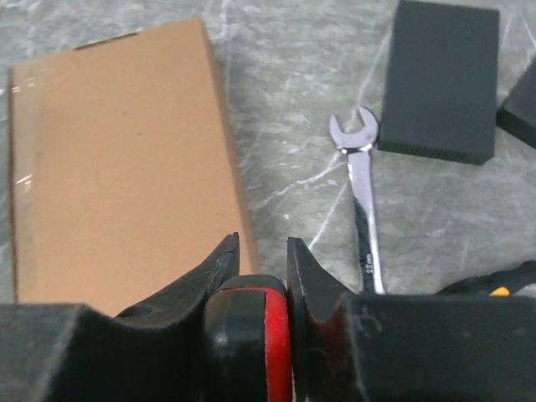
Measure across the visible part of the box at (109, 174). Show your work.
Actual size ≈ 19.0 cm
Edges: (11, 195), (235, 149)
Size in the image = √((235 − 11)² + (195 − 149)²) = 229 px
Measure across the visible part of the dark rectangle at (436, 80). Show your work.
Actual size ≈ 10.1 cm
Edges: (387, 74), (496, 88)
Size in the image = √((496 − 387)² + (88 − 74)²) = 110 px
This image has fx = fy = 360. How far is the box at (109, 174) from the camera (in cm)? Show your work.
Distance = focal length × actual size / size in the image = 360 × 19.0 / 229 = 29.9 cm
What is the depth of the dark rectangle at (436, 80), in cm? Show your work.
Distance = focal length × actual size / size in the image = 360 × 10.1 / 110 = 33.1 cm
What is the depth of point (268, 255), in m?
0.334
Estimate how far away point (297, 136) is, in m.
0.363
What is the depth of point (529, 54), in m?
0.370
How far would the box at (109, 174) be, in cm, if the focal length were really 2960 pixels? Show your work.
Distance = focal length × actual size / size in the image = 2960 × 19.0 / 229 = 245.6 cm
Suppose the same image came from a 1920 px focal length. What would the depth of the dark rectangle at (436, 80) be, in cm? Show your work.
Distance = focal length × actual size / size in the image = 1920 × 10.1 / 110 = 176.3 cm
